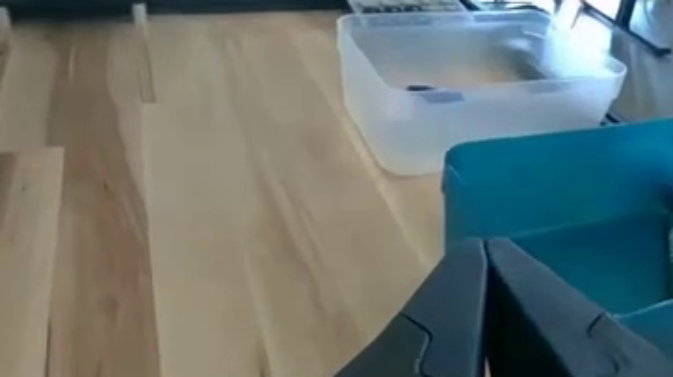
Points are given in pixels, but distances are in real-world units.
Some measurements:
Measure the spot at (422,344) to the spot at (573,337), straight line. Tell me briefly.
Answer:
It comes to 1.7 cm.
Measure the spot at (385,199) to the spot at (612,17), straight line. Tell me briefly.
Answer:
It comes to 338.2 cm.
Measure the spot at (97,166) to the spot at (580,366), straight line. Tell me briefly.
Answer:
It comes to 37.6 cm.
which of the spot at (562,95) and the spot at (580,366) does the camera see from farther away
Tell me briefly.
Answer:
That's the spot at (562,95).
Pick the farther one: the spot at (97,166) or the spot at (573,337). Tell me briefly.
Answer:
The spot at (97,166) sits farther back.
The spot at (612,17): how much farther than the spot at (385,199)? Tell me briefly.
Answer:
284.3 cm, approximately.
